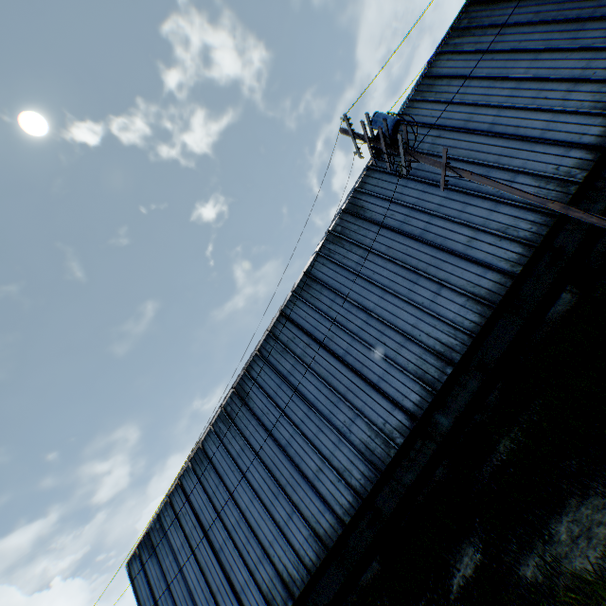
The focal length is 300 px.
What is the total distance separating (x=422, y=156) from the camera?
372 inches

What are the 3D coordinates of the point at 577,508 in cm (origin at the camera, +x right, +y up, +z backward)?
(476, -357, -526)

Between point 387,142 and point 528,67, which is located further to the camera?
point 528,67

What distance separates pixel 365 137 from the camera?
10.0m

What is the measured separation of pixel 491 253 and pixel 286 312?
36.0 feet

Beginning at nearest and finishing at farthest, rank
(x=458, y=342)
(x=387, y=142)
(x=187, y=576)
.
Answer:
(x=387, y=142) < (x=458, y=342) < (x=187, y=576)

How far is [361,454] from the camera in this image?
13.9 metres

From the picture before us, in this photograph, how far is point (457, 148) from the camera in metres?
15.1

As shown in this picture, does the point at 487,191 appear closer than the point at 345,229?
Yes

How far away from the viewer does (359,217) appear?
17281 millimetres

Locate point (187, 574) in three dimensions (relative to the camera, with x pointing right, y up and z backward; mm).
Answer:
(-6680, -15752, -17594)

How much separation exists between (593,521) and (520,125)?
1549 cm

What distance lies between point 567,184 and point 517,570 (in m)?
13.5

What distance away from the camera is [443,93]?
16.3m

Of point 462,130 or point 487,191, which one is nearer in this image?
point 487,191

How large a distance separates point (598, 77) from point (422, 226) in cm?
874

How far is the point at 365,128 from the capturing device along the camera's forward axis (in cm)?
950

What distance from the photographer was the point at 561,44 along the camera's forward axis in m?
13.6

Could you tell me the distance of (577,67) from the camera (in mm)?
13047

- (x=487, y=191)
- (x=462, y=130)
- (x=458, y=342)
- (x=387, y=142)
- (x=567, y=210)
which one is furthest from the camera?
(x=462, y=130)

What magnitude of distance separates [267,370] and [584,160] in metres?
17.6

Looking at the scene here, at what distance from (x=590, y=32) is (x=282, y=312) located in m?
19.2

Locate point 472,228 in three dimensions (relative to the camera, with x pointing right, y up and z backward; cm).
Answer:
(770, 337, -1373)
